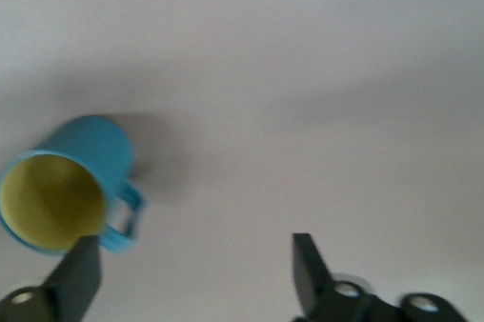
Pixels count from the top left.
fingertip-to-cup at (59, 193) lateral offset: Left 123 mm.
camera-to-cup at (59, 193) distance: 307 mm.
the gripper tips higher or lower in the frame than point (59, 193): Lower.
